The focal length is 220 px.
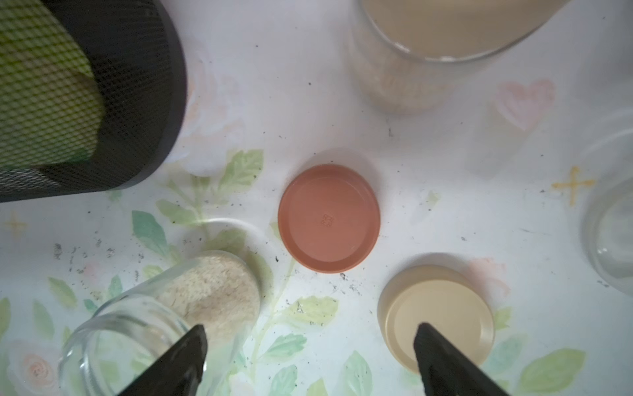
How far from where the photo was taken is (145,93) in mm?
175

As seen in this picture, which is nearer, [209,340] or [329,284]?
[209,340]

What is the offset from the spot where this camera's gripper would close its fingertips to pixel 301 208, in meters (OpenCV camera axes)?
(-0.008, -0.049, 0.082)

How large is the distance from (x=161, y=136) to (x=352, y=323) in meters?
0.23

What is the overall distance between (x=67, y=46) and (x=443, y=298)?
1.003 feet

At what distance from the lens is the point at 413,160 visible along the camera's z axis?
0.17 meters

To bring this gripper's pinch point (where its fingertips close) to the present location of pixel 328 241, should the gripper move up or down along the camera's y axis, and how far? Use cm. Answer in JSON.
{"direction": "up", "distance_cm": 2.5}

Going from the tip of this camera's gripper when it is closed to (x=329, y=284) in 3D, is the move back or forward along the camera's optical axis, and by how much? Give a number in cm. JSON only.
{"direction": "forward", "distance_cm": 10.5}

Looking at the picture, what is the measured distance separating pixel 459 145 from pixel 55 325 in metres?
0.45

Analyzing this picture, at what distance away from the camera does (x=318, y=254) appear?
0.18 meters

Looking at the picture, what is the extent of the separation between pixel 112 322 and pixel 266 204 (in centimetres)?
12.0

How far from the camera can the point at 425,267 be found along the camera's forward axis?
0.596ft

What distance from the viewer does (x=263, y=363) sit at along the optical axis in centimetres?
22.2

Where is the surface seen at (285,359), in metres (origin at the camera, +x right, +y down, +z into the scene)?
(-0.026, 0.139, 0.218)

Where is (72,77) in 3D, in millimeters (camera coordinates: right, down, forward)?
(-160, -81, 148)

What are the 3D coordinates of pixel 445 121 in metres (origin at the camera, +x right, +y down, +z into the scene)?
(0.101, -0.060, 0.167)

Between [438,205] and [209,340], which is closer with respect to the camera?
[209,340]

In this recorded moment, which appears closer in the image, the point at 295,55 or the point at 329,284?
the point at 295,55

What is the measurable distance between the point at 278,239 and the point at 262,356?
0.11 meters

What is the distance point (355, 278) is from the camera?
196mm

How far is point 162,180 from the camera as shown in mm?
210

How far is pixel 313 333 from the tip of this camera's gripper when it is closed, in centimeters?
12.9

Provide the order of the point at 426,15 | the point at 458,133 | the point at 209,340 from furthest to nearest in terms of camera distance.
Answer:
the point at 458,133
the point at 209,340
the point at 426,15

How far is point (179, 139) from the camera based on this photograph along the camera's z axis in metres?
0.20

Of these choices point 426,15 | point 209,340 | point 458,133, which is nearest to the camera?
point 426,15

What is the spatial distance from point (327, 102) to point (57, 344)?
1.303 ft

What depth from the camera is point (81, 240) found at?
0.771ft
